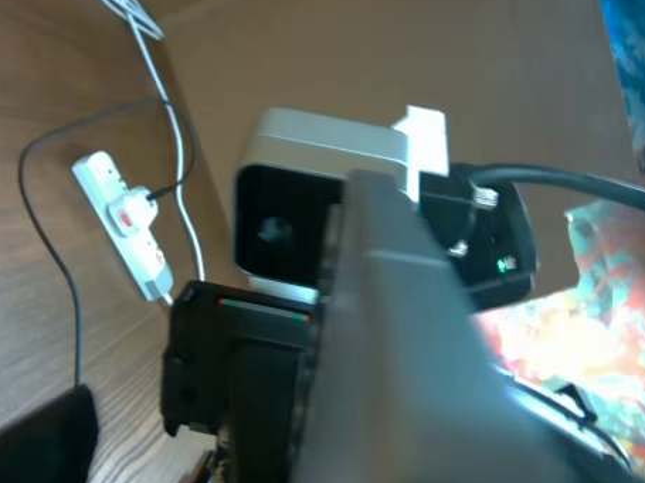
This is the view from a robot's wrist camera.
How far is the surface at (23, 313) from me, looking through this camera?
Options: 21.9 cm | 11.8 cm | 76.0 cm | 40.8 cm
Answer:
40.8 cm
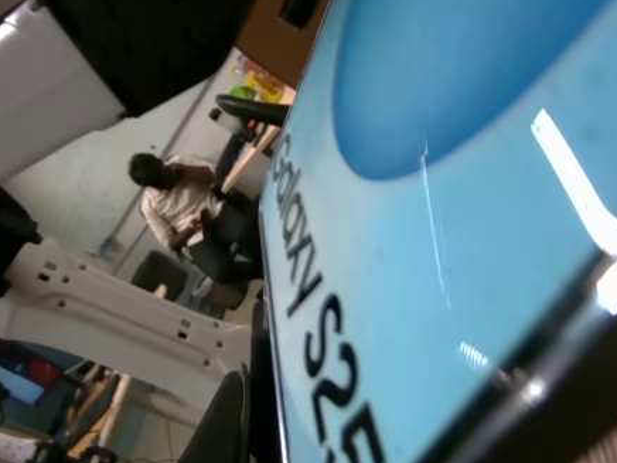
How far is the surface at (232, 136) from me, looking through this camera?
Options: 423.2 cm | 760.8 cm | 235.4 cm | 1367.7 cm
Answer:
235.4 cm
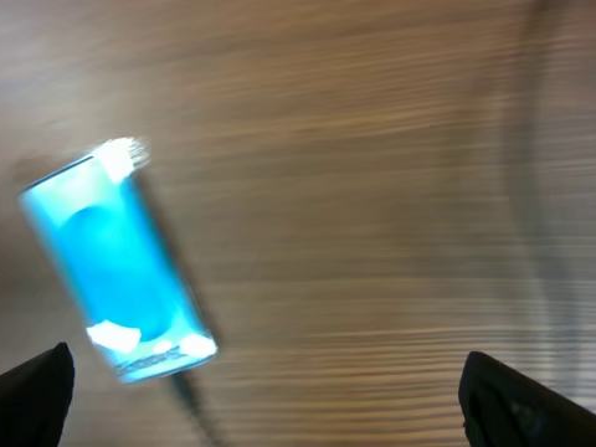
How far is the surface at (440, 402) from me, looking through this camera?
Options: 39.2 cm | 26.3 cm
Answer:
26.3 cm
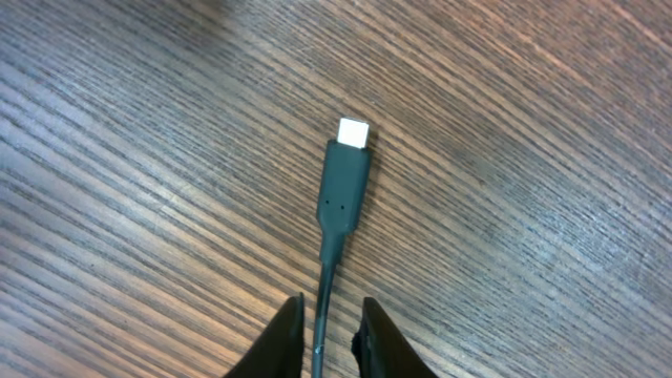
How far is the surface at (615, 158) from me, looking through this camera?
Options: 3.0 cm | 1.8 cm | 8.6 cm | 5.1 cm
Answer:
8.6 cm
